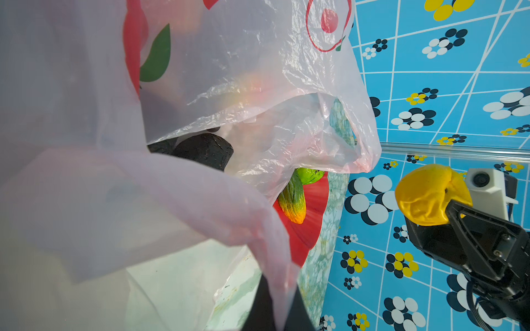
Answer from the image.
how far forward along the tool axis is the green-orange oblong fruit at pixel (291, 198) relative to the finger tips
To be level with the green-orange oblong fruit at pixel (291, 198), the gripper must still advance 209 millimeters.
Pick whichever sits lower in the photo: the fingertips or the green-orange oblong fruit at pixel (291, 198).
In the photo, the fingertips appear lower than the green-orange oblong fruit at pixel (291, 198).
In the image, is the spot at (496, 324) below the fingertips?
Yes.
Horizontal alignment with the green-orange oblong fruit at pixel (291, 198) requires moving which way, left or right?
Relative to my fingers, the green-orange oblong fruit at pixel (291, 198) is on my right.
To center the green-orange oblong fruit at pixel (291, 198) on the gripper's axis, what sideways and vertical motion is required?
In the tool frame, pointing the fingers straight at the green-orange oblong fruit at pixel (291, 198) calls for a shift of 31 millimeters to the right and 133 millimeters down.
